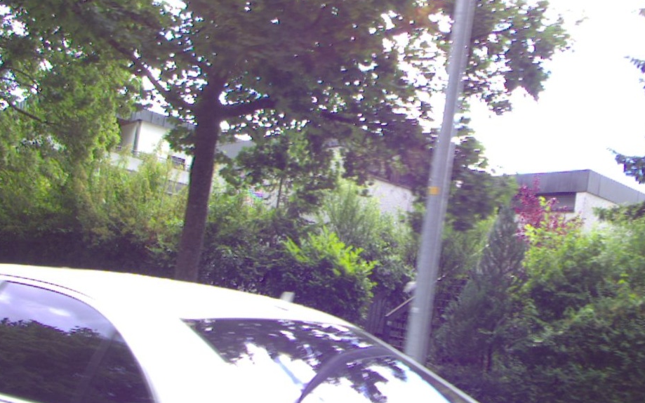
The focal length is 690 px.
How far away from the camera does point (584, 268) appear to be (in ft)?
36.7

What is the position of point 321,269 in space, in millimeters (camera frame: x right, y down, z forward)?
(-25, 1233, 12847)

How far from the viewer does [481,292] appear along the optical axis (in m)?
11.2

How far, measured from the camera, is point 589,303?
39.3 ft

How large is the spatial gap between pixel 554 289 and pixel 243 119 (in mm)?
5595

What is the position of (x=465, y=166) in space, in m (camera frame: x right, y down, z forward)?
(1.30, -0.30, 6.30)

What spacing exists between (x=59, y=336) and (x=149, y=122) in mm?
27769

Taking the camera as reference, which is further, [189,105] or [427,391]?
[189,105]

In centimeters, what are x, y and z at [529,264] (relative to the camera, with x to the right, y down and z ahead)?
(346, 100, 1134)

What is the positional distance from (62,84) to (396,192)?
9.24 meters

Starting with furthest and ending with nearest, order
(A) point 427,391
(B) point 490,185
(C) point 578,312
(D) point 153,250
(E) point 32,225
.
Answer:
(E) point 32,225, (D) point 153,250, (C) point 578,312, (B) point 490,185, (A) point 427,391

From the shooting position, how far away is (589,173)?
17206mm

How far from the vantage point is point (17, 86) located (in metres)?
16.9

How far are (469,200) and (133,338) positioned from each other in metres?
4.51

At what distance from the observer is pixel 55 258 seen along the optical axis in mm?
17191

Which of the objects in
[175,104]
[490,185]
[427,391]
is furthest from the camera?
[175,104]

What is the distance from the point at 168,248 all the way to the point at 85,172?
2.98m

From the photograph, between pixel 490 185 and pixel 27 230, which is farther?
pixel 27 230

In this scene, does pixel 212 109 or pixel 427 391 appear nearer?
pixel 427 391

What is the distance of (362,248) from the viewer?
12.6 meters

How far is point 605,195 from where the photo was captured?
1753 centimetres

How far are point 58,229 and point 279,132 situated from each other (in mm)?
8256

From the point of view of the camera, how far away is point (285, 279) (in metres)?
13.1
